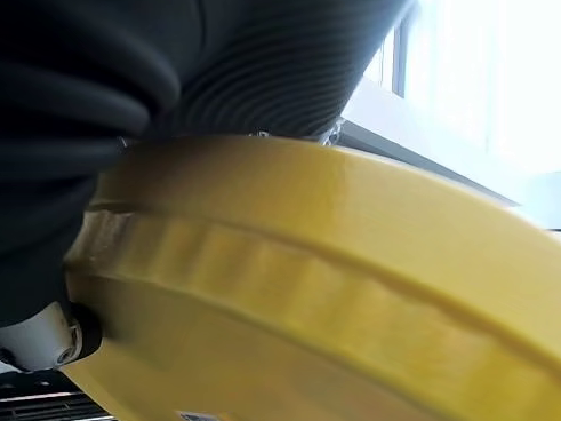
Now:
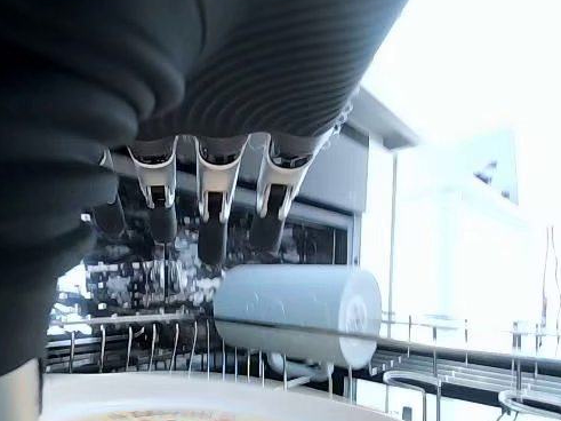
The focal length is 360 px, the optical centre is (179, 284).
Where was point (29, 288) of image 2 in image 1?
on the gripper
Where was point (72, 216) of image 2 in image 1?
on the gripper
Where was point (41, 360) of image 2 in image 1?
on the gripper
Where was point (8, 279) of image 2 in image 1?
on the gripper
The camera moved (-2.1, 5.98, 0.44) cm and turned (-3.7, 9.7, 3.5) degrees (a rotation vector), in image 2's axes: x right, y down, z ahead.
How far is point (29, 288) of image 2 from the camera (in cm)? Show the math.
Match in image 1: it moves with the camera, so can't triangulate
Estimated depth ≈ 5.9 cm
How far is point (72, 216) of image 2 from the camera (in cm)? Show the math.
Match in image 1: it moves with the camera, so can't triangulate
Estimated depth ≈ 6.2 cm
